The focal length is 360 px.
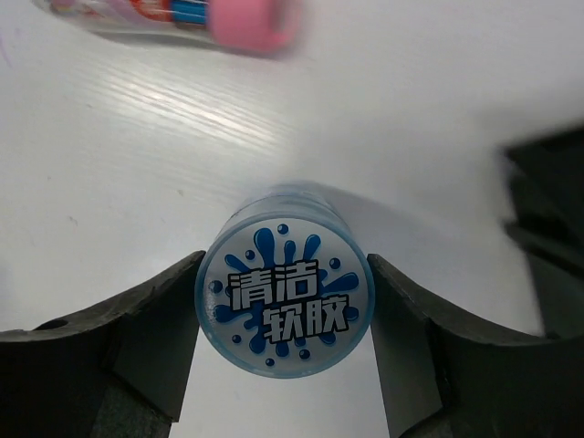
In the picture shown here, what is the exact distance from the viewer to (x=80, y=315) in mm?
83

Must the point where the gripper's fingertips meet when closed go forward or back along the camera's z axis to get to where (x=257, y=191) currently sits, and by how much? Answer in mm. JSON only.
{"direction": "forward", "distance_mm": 75}

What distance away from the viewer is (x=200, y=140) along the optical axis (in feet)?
0.716

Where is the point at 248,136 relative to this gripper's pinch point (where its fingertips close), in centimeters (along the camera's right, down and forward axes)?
(-2.5, -6.8, 6.9)

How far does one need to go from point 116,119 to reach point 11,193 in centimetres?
8.5

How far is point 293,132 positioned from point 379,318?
133 millimetres

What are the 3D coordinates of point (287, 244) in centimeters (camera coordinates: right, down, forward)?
(-0.4, 0.9, 12.0)

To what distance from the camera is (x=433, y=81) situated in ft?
0.693

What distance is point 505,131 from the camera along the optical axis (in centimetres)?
21.7

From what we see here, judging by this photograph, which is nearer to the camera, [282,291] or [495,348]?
[495,348]

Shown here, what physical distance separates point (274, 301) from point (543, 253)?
179mm

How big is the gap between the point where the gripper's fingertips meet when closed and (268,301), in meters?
0.028

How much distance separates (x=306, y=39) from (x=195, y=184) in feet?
0.357

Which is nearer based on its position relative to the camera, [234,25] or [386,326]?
[386,326]

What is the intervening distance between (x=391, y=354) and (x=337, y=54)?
0.170 m

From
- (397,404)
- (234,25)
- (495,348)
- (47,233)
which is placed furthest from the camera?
(47,233)

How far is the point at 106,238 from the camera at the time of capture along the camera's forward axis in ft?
0.758

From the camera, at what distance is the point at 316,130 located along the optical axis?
217mm

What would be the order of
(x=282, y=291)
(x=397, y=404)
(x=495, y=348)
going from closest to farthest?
(x=495, y=348) < (x=397, y=404) < (x=282, y=291)

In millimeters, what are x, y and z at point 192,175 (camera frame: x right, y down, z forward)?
(-67, -25, 223)

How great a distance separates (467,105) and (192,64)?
0.165 m

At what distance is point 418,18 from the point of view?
0.204 meters

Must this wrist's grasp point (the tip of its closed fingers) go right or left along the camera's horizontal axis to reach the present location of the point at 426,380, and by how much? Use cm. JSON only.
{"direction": "right", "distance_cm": 3.3}

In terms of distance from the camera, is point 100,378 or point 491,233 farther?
point 491,233

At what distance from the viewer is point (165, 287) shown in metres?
0.102

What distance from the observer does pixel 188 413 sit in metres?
0.260

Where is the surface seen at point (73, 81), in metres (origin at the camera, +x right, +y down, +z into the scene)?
(-0.135, -0.080, 0.211)
